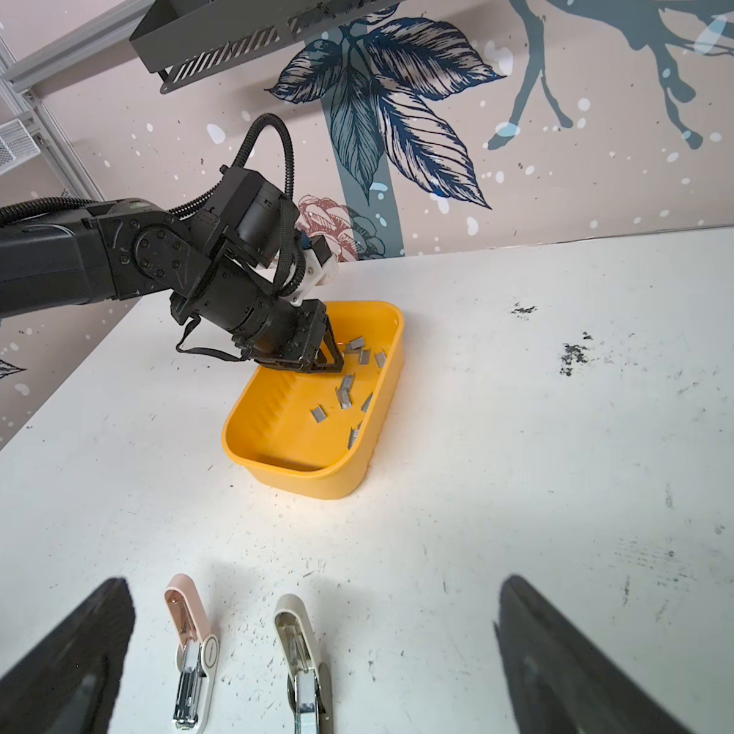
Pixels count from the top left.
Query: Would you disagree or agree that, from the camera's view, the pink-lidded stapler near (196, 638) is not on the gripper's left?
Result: disagree
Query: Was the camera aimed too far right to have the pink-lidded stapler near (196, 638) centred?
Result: yes
